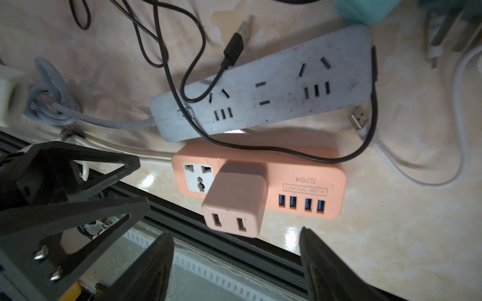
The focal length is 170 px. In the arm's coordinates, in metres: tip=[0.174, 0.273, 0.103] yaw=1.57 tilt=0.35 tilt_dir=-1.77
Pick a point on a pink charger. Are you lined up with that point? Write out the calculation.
Pink charger: pixel (236, 201)
Going straight down, the gripper lands at: (245, 220)
Offset right in the picture ≈ -0.008 m
Offset up in the picture ≈ 0.008 m
Picture right, in the arm's axes = (cos(yaw), sin(yaw)) = (cos(1.57), sin(1.57)) = (0.001, 1.000)
Picture up, in the arm's axes = (-sin(yaw), cos(yaw)) = (-1.000, 0.001)
Move = offset right × picture right + offset up × picture up = -0.008 × (0.001, 1.000) + 0.008 × (-1.000, 0.001) = (-0.008, -0.008) m
New position = tip + move = (0.174, 0.273) + (-0.008, -0.008) = (0.166, 0.265) m
Distance to move = √((-0.008)² + (-0.008)²) = 0.011 m
Lined up (within 0.02 m)? 0.011 < 0.02, so yes
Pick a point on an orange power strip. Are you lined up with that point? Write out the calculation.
Orange power strip: pixel (313, 179)
Going straight down, the gripper lands at: (245, 220)
Offset right in the picture ≈ 0.042 m
Offset up in the picture ≈ 0.008 m
Picture right, in the arm's axes = (cos(yaw), sin(yaw)) = (cos(1.57), sin(1.57)) = (0.001, 1.000)
Picture up, in the arm's axes = (-sin(yaw), cos(yaw)) = (-1.000, 0.001)
Move = offset right × picture right + offset up × picture up = 0.042 × (0.001, 1.000) + 0.008 × (-1.000, 0.001) = (-0.008, 0.042) m
New position = tip + move = (0.174, 0.273) + (-0.008, 0.042) = (0.166, 0.315) m
Distance to move = √((-0.008)² + 0.042²) = 0.043 m
Lined up (within 0.02 m)? 0.043 ≥ 0.02, so no
